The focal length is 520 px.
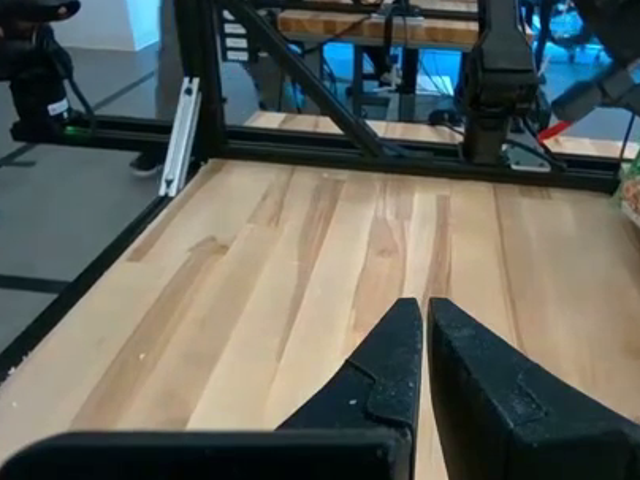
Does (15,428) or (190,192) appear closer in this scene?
(15,428)

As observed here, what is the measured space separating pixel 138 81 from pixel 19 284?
6.495 feet

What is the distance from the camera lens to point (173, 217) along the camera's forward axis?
1.905ft

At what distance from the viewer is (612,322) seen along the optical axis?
1.379ft

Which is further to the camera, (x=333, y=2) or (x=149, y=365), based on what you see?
(x=333, y=2)

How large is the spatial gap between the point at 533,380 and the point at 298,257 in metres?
0.450

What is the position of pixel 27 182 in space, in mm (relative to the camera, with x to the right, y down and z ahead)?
(-1284, -253, 2457)

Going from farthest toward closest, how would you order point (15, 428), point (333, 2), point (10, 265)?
point (10, 265), point (333, 2), point (15, 428)

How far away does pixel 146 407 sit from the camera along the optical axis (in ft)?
1.208

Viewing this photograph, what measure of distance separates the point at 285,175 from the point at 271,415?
369 millimetres

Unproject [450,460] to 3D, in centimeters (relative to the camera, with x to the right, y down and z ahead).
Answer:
(2.2, 3.6, 8.4)

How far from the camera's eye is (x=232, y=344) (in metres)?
0.416

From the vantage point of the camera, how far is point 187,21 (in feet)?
2.027

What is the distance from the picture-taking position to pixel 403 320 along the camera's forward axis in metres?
0.091

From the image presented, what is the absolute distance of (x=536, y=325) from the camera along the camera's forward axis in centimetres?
42.2

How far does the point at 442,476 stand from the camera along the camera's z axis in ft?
1.027

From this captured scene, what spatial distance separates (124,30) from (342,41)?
282.2 cm

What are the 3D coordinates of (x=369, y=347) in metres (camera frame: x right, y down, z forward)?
(0.008, 0.017, 0.081)

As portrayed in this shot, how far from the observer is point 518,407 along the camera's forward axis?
0.061m

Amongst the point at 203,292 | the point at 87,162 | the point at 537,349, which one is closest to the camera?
the point at 537,349

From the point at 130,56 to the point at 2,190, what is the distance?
1.928m

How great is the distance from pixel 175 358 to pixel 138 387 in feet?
0.108

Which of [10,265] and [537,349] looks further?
[10,265]
